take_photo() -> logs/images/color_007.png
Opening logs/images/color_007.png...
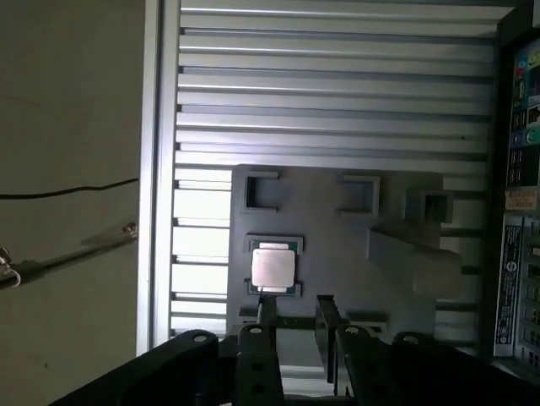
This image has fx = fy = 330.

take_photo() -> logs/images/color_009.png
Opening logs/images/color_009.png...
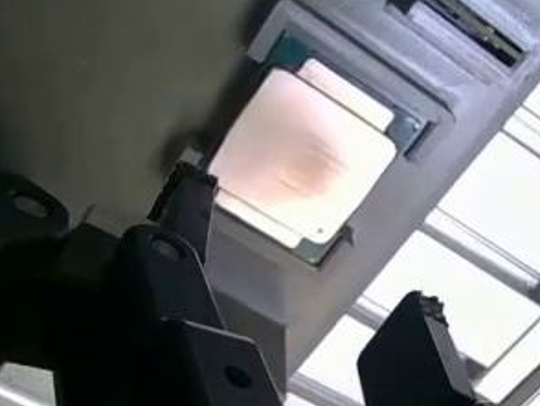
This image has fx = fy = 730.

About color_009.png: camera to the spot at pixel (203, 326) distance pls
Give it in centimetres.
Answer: about 9.1 centimeters
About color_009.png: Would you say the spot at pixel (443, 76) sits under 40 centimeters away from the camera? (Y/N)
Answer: Y
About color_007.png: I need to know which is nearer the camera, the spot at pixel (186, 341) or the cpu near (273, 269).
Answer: the spot at pixel (186, 341)
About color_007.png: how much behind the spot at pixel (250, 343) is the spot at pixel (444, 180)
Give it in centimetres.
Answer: about 24.2 centimeters
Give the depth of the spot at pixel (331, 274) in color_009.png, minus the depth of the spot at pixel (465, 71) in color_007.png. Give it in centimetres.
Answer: -11.1 centimeters
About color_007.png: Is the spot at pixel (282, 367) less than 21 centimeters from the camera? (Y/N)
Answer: N
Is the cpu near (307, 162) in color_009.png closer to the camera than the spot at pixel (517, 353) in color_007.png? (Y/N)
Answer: Y
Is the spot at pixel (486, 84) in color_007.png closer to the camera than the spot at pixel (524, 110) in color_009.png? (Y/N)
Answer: N
